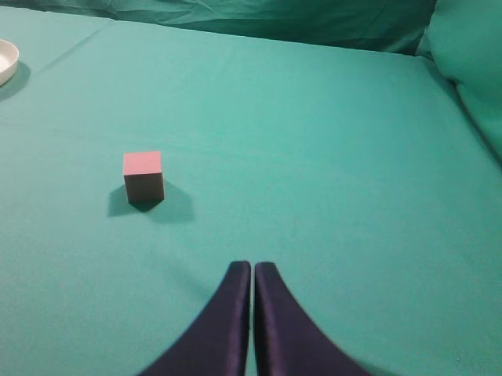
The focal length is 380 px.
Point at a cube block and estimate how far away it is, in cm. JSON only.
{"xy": [143, 176], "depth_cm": 30.3}
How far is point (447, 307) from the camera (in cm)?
25.3
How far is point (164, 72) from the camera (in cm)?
51.5
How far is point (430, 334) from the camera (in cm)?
23.8
